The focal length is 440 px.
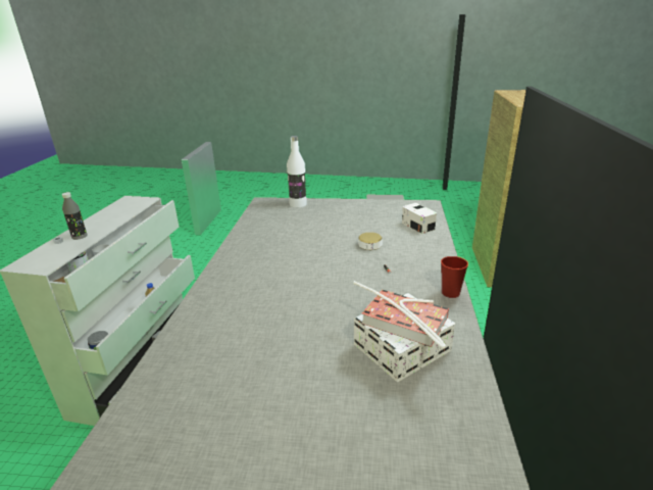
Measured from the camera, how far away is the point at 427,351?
1.02 meters

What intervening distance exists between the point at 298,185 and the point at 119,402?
114.7 cm

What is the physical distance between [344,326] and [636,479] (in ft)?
2.35

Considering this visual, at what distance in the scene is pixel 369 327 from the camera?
1044 mm

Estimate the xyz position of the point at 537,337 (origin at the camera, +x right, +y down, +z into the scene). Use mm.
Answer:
(732, 321, 1531)

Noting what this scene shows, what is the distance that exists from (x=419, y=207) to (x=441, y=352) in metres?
0.77

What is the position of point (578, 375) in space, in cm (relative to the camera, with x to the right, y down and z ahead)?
(69.6, 36.0, 121.9)

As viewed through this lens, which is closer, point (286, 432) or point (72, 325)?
point (286, 432)

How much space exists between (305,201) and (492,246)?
4.695ft

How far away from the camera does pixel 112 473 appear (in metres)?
0.82

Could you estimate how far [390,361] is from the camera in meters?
1.00

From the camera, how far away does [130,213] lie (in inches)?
82.90

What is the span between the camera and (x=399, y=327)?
100.2 cm

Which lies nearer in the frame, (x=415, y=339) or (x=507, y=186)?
(x=415, y=339)

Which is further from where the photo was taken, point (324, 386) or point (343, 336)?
point (343, 336)

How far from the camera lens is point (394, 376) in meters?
1.00

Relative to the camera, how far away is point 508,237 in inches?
74.55
